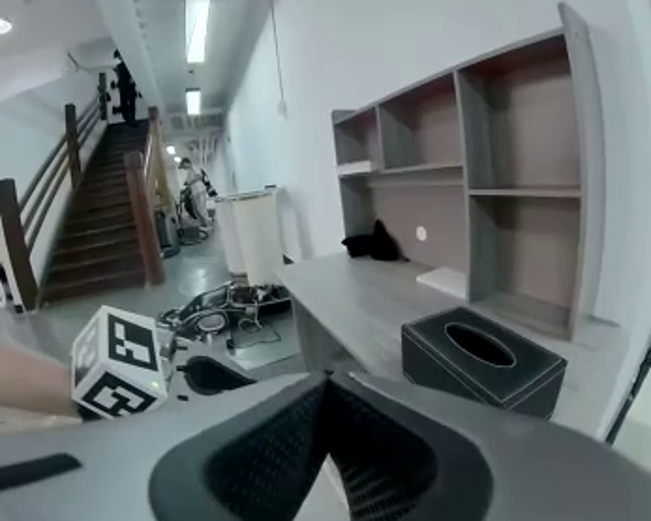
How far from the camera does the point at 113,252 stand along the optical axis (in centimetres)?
280.8

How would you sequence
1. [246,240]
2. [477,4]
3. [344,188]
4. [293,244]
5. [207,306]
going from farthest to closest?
[293,244] > [246,240] > [207,306] > [344,188] > [477,4]

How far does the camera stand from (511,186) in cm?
60.1

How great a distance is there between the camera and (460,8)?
1.840ft

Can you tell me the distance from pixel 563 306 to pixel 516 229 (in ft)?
0.73

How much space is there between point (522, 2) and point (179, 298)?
264.2 cm

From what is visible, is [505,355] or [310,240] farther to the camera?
[310,240]

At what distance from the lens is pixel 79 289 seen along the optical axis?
8.099 feet

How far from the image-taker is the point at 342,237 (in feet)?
5.16

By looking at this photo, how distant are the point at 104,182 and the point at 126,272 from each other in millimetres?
1769

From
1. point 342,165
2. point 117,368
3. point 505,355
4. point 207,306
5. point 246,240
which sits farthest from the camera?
point 246,240

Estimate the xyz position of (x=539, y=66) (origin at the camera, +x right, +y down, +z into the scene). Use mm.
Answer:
(472, -418, 447)

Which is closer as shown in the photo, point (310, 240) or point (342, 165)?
point (342, 165)

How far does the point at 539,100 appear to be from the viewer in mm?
480

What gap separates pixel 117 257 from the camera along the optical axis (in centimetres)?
277.1

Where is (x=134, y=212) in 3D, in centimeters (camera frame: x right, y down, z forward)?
(-188.5, -44.2, 246.8)

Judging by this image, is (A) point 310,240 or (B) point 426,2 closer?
(B) point 426,2

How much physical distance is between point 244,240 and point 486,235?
170.8 centimetres

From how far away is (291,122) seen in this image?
185.8cm

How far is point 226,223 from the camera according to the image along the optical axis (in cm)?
232.2

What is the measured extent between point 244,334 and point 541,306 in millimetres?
1392

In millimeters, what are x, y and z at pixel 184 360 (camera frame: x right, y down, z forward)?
(-161, 117, 303)

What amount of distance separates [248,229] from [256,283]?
16.67 inches
